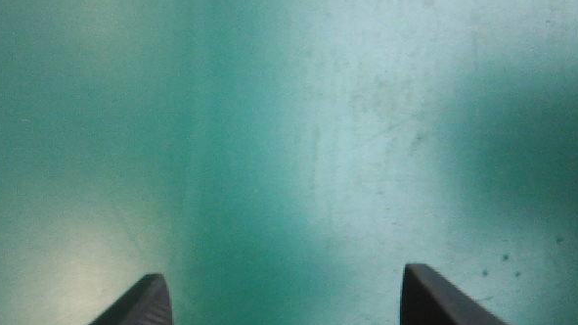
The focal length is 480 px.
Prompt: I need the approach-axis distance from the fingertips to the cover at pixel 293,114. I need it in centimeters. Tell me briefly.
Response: Estimated 16.5 cm.

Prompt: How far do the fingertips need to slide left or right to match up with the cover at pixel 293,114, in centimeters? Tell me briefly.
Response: Roughly 0.8 cm to the right.

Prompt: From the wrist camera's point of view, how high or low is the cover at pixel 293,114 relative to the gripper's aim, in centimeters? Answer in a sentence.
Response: That's 0.9 cm up, gripper frame.

